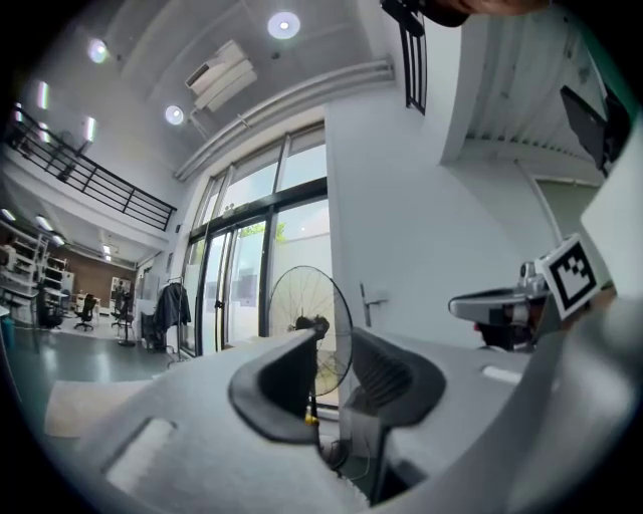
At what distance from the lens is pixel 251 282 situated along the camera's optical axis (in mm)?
1864

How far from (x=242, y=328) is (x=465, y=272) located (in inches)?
96.59

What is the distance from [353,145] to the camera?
154.4 cm

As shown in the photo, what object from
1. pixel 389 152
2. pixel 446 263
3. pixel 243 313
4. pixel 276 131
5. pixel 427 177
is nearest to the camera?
pixel 446 263

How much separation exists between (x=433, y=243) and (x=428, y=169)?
0.757 m

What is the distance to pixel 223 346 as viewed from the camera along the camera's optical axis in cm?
171.5

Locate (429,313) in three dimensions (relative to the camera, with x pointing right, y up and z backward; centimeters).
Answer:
(71.7, -41.8, -92.1)

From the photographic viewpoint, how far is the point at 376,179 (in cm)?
132.7

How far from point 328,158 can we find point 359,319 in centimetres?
171.5

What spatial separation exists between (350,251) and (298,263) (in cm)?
72.6

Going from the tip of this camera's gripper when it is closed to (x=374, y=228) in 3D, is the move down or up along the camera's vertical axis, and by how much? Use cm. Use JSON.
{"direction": "up", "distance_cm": 27.1}

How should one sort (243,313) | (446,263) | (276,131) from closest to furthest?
(446,263), (243,313), (276,131)

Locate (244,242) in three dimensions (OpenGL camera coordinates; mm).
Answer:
(-1258, 187, -2137)

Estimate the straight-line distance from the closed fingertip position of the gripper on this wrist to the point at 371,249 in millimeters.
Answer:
1126

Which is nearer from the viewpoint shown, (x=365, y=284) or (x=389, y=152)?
(x=365, y=284)

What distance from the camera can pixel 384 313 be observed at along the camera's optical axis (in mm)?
1029

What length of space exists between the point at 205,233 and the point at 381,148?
3330mm

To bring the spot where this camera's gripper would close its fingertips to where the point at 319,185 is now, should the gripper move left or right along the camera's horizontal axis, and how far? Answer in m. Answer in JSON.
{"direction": "left", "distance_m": 0.104}

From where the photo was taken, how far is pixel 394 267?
1.088m

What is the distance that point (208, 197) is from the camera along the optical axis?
314.3 cm

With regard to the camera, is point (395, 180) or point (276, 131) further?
point (276, 131)

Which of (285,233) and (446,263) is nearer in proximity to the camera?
(446,263)

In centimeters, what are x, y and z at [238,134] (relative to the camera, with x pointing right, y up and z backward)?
(-194.0, 263.6, -251.9)

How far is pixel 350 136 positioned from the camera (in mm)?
1603

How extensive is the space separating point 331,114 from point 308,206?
1.587 m

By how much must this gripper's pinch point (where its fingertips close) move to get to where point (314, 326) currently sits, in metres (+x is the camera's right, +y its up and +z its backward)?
(-0.087, -0.391, -0.774)

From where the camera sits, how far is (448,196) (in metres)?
1.064
